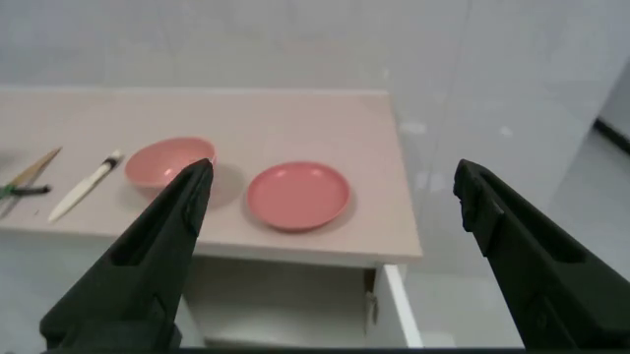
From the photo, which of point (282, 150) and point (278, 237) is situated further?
point (282, 150)

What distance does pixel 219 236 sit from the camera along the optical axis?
481 mm

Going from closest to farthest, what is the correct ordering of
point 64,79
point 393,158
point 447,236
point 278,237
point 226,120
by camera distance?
point 278,237 → point 393,158 → point 226,120 → point 64,79 → point 447,236

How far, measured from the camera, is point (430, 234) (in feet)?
4.08

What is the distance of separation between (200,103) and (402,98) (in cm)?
55.8

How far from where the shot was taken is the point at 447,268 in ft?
4.43

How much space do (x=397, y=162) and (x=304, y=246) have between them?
0.876 ft

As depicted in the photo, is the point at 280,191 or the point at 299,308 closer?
the point at 280,191

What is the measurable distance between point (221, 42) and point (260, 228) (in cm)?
59.9

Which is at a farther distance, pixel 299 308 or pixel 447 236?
pixel 447 236

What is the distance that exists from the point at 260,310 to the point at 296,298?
9.0 centimetres

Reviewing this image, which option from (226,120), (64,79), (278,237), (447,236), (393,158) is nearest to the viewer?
(278,237)

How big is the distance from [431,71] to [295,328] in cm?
72.6

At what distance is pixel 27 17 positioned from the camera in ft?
2.90

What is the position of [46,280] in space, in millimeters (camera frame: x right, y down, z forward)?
(-514, 202, 625)

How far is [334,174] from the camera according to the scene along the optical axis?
0.56 meters

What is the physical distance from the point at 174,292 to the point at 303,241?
1.271 feet

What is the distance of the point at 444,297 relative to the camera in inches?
47.78

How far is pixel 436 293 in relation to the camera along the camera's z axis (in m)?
1.23

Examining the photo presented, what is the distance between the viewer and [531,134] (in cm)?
92.5

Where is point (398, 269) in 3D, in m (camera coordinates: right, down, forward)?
(0.122, 0.130, 0.448)

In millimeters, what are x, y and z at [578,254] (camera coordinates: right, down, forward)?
(65, 19, 77)

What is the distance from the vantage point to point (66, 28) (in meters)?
0.89
